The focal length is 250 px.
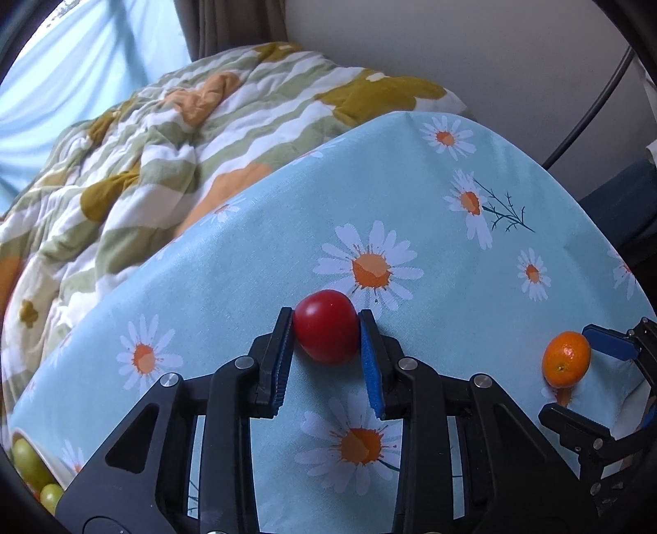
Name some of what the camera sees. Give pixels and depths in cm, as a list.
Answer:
- small red tomato (327, 327): 10.4 cm
- blue daisy tablecloth (411, 197): 16.6 cm

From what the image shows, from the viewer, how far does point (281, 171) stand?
0.590 ft

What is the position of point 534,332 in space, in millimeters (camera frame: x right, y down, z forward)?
(141, 55, 122)

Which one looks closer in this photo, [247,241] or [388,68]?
[247,241]

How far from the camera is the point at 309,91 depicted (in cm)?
50.0

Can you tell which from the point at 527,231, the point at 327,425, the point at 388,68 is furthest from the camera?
the point at 388,68

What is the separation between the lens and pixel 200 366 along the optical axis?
0.12 meters

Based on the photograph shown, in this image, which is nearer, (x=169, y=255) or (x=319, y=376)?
(x=319, y=376)

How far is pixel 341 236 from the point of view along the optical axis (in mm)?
151

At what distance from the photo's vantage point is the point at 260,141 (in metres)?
0.42

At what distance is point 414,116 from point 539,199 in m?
0.14

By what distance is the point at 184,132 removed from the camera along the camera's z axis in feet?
1.50

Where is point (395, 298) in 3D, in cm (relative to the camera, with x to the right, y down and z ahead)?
(3.8, 2.6, 13.5)

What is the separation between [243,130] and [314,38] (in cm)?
68.1

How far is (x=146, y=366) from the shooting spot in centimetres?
11.1

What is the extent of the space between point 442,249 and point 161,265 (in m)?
0.18

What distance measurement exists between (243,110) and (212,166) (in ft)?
0.65

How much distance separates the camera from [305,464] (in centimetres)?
9.3
